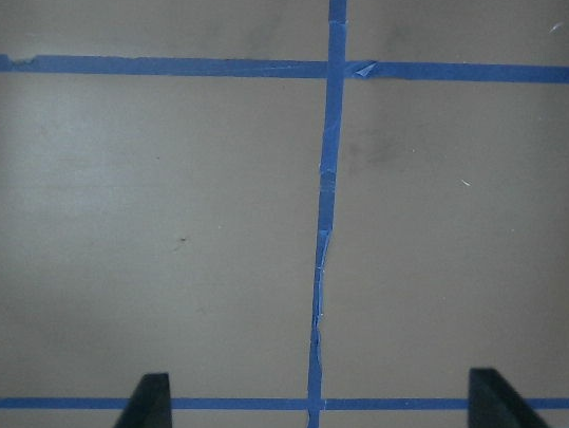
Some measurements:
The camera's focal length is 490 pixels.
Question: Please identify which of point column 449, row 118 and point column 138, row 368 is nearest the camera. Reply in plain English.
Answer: Point column 449, row 118, it seems.

